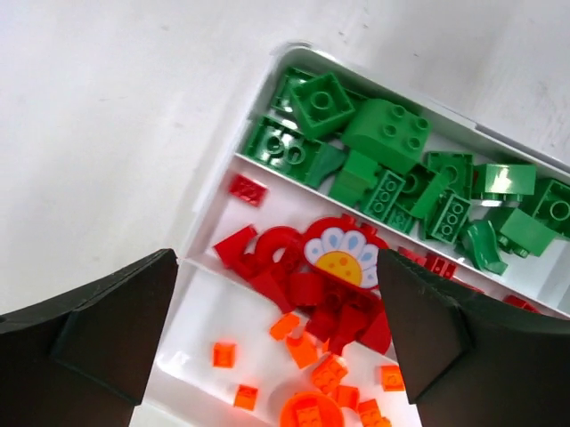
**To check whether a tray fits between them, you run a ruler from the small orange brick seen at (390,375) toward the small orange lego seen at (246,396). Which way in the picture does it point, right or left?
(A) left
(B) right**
(A)

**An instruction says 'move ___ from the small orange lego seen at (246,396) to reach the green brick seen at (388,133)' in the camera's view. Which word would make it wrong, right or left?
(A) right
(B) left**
(B)

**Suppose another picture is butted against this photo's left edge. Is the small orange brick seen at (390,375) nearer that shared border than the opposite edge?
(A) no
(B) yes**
(A)

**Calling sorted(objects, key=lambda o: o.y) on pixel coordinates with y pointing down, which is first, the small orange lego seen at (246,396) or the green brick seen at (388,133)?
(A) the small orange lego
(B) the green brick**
(B)

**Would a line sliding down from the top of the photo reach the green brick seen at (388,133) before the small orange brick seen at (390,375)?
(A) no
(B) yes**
(B)

